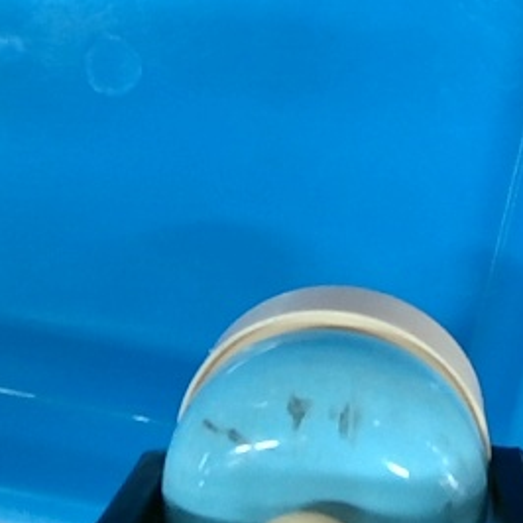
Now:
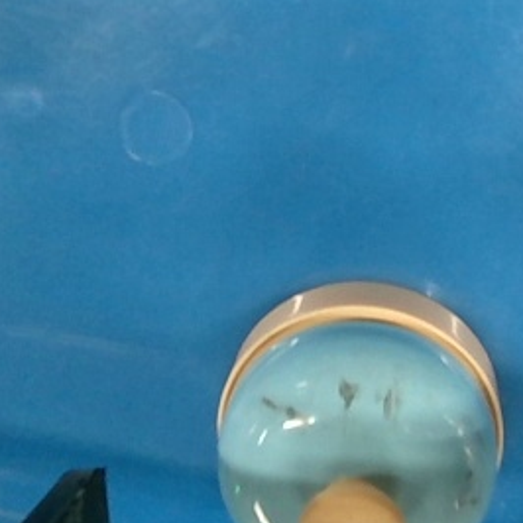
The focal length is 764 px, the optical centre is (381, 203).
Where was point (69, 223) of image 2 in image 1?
[47, 145]
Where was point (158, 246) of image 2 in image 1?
[118, 162]
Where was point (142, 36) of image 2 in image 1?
out of view
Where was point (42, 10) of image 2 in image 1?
out of view
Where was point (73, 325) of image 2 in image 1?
[53, 230]
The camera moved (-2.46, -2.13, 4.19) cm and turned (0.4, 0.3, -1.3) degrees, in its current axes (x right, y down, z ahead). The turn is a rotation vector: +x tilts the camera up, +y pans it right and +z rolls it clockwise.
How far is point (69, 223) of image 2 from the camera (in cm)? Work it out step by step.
Same point in image 1: (47, 145)
Lens distortion: small
With the camera's turn undone = (47, 145) rotated by (-0.4, -0.3, 1.3) degrees = (44, 143)
Shift in y = 143 - 223 = -80 px
Pixels from centre = 143 - 203 = -60 px
Depth = (focal length · move down - pixels from centre · move ahead) / shift = (764 · (-2.13) - (-60) · 4.19) / (-80) = (-1627.32 - (-251.4)) / (-80) = -1375.92 / (-80) = 17.2 cm
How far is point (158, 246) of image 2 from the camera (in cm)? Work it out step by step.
Same point in image 1: (118, 162)
Lens distortion: small
With the camera's turn undone = (118, 162) rotated by (-0.4, -0.3, 1.3) degrees = (115, 161)
Shift in y = 161 - 246 = -85 px
Pixels from centre = 161 - 203 = -42 px
Depth = (focal length · move down - pixels from centre · move ahead) / shift = (764 · (-2.13) - (-42) · 4.19) / (-85) = (-1627.32 - (-175.98)) / (-85) = -1451.34 / (-85) = 17.1 cm
